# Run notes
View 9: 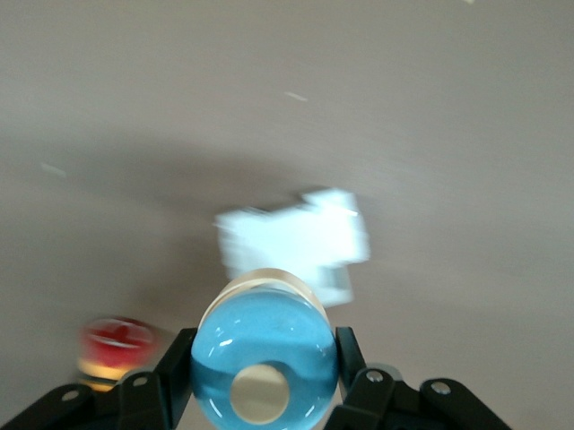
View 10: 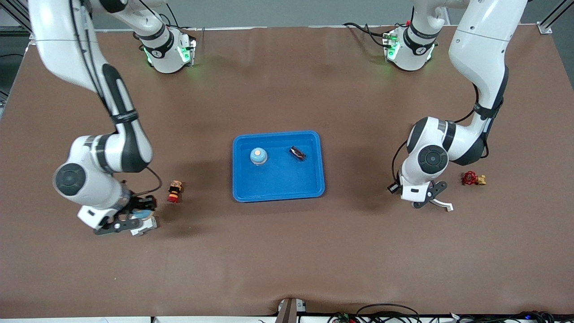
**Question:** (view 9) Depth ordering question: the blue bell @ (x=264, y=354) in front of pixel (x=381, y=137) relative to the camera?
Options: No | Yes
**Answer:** Yes

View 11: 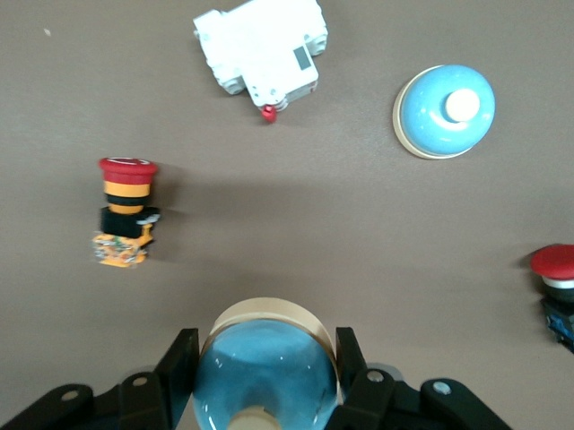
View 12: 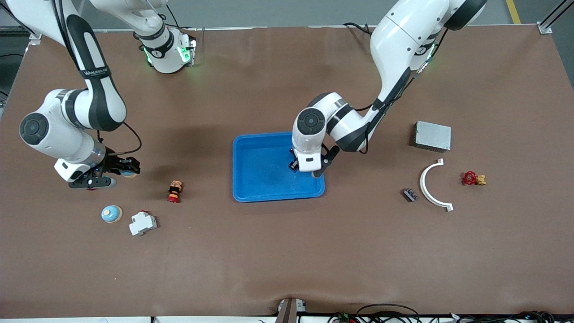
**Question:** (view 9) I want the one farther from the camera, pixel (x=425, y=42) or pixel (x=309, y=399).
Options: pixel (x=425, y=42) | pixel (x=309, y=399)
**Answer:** pixel (x=425, y=42)

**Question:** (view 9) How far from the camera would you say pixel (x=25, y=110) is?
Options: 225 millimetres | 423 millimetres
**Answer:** 225 millimetres

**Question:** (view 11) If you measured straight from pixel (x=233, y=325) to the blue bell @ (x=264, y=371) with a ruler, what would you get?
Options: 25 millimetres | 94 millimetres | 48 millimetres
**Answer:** 25 millimetres

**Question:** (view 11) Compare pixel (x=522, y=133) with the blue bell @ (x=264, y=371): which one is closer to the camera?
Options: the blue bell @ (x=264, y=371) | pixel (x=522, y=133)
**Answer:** the blue bell @ (x=264, y=371)

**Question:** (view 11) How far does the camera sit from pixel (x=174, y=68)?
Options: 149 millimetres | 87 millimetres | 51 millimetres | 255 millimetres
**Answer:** 255 millimetres

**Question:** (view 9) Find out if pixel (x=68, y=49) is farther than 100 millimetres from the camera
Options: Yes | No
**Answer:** Yes

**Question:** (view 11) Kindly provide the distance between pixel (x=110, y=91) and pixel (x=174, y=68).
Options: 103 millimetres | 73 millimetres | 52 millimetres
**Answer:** 52 millimetres

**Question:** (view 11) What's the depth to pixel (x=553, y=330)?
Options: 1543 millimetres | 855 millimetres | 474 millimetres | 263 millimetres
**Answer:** 263 millimetres

